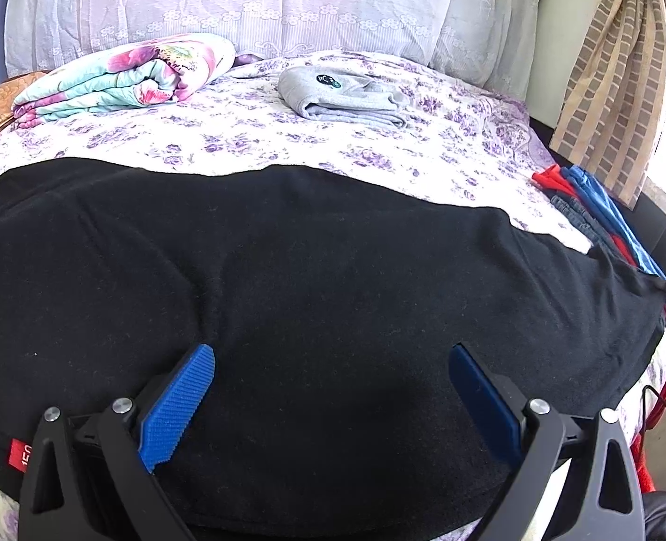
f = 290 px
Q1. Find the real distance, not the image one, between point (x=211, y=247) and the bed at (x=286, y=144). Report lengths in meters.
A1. 0.216 m.

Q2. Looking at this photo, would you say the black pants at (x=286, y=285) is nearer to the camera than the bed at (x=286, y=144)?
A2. Yep.

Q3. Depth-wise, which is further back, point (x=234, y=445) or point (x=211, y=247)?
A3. Point (x=211, y=247).

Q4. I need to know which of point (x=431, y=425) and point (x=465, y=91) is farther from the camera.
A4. Point (x=465, y=91).

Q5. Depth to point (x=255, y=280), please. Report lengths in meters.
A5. 0.131 m.

